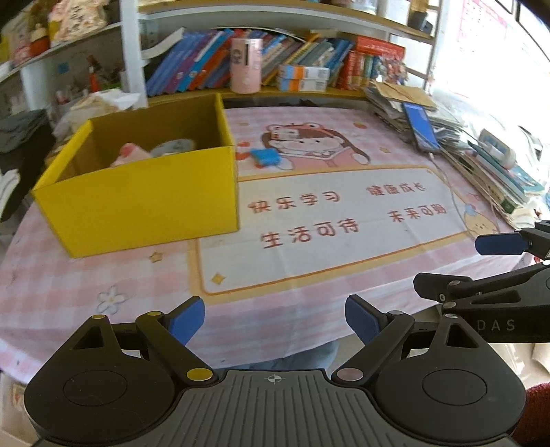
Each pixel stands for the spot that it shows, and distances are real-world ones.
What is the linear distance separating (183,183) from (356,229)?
22.7 centimetres

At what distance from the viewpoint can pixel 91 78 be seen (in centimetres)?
46.4

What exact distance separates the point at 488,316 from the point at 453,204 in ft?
1.387

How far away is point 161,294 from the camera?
25.2cm

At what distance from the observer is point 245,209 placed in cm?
35.0

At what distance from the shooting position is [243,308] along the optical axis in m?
0.250

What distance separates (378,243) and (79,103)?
64.5 centimetres

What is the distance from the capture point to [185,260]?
28.4cm

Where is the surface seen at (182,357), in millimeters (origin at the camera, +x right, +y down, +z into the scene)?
(-28, 35, 66)

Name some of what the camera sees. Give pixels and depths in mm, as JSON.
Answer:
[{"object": "yellow box", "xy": [144, 203], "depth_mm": 247}, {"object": "pink toy", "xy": [129, 154], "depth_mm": 290}]

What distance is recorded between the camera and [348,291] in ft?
0.889

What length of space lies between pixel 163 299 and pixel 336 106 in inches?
31.62

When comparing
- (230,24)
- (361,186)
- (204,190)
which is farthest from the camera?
(230,24)

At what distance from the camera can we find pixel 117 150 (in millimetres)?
378

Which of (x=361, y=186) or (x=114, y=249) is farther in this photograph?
(x=361, y=186)

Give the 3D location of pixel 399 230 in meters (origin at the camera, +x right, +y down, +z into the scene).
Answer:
(0.179, -0.010, 0.343)

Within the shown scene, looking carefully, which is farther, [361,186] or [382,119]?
[382,119]

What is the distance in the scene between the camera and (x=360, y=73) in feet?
2.507
